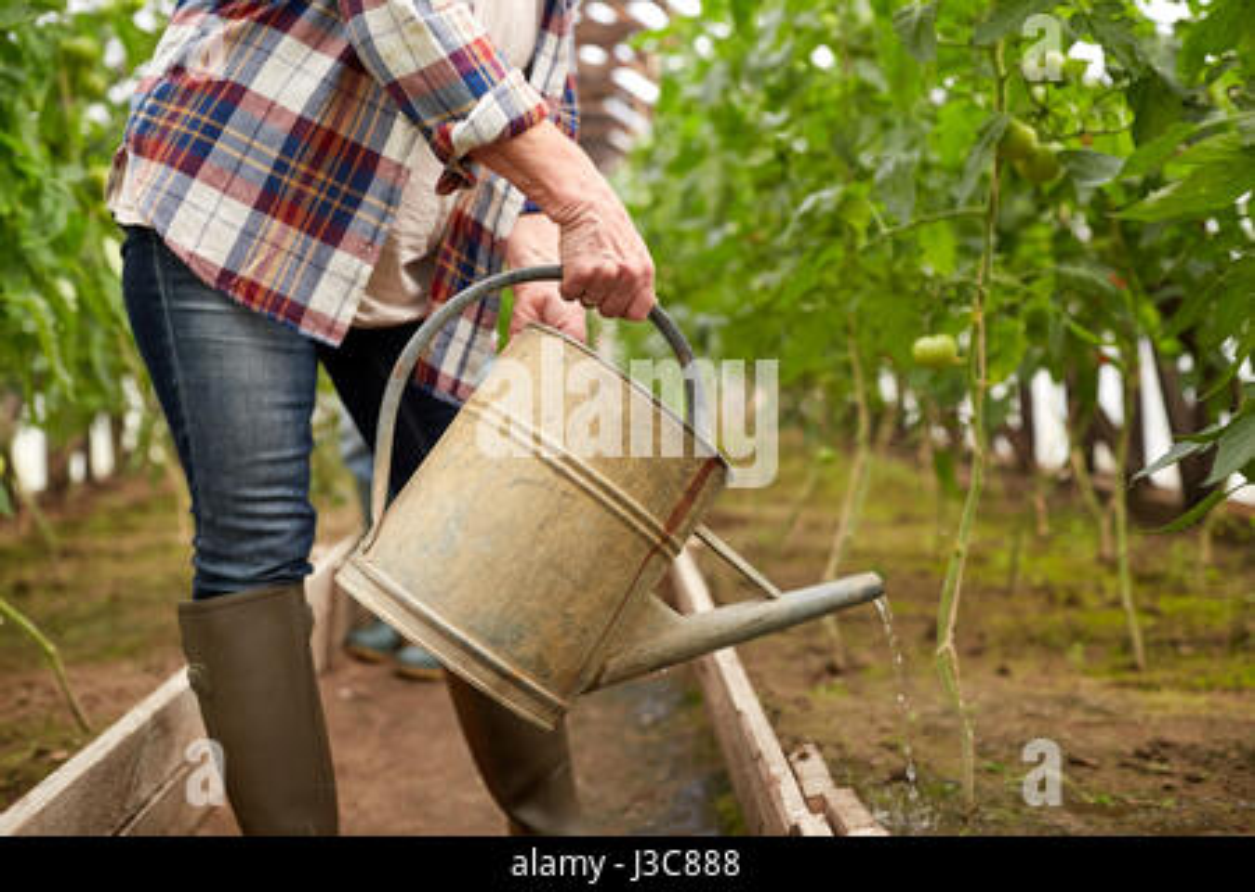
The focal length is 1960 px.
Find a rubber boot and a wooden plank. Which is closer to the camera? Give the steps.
Rubber boot: pixel (263, 709), depth ≈ 203.2 cm
Wooden plank: pixel (746, 728), depth ≈ 248.1 cm
Compare the depths: 203.2 < 248.1
Closer to the camera: rubber boot
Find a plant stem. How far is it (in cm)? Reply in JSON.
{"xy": [977, 450], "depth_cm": 226.6}
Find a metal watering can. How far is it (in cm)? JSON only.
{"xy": [556, 533], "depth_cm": 183.4}
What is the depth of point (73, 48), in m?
3.097
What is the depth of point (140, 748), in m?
2.487
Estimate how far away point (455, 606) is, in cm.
183.4
